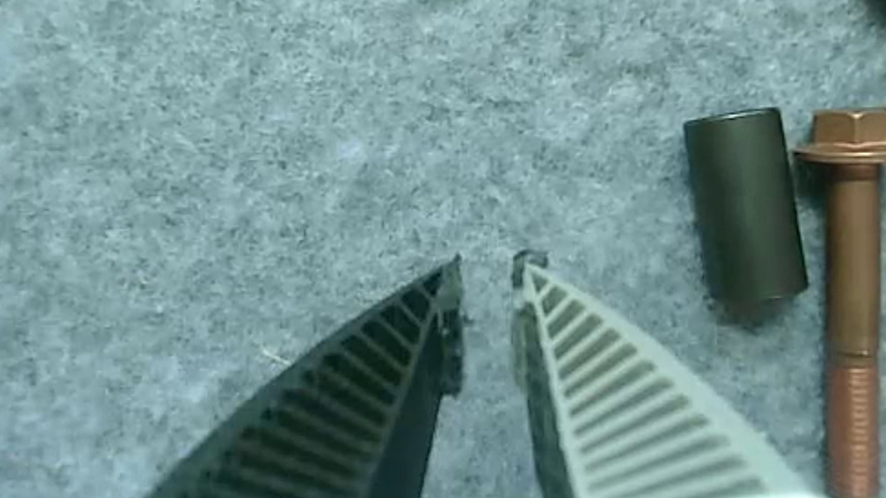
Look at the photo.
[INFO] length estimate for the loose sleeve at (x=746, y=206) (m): 0.034
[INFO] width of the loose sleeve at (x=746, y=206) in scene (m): 0.017
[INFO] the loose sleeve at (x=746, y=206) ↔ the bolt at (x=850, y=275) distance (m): 0.024
